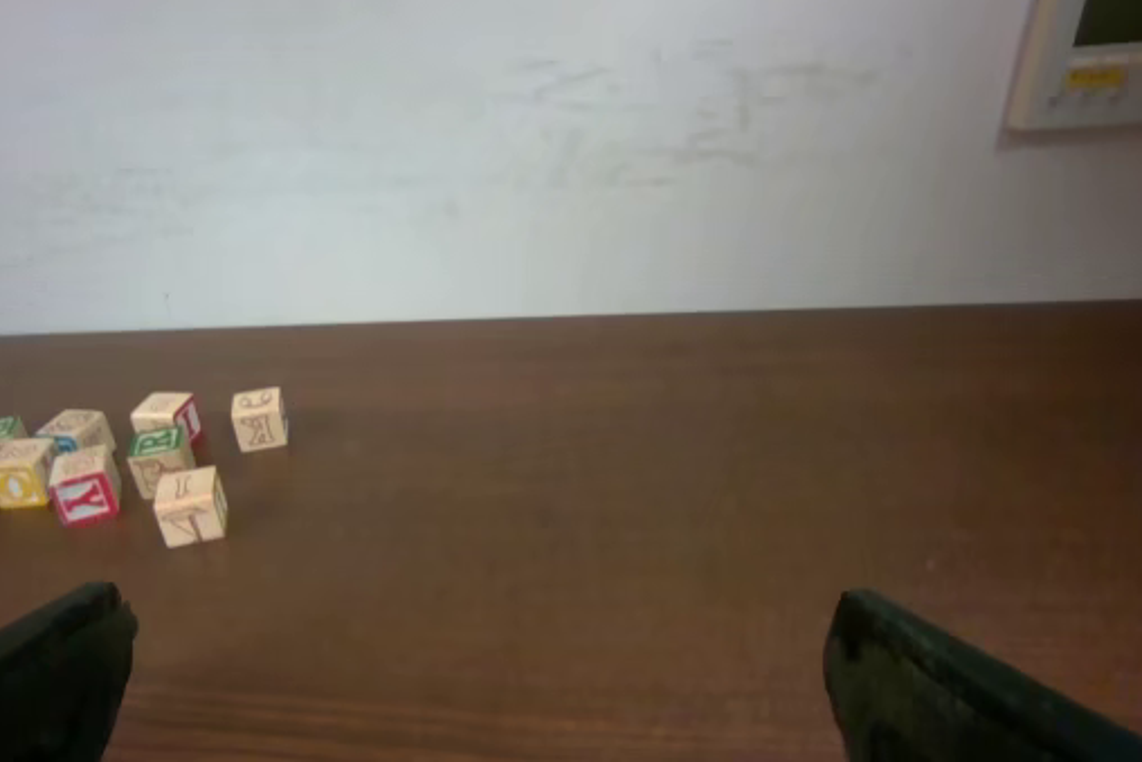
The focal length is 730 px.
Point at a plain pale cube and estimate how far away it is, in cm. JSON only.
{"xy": [259, 410], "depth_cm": 46.6}
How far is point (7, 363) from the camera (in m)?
0.631
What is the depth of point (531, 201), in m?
0.593
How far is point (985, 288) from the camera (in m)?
0.593
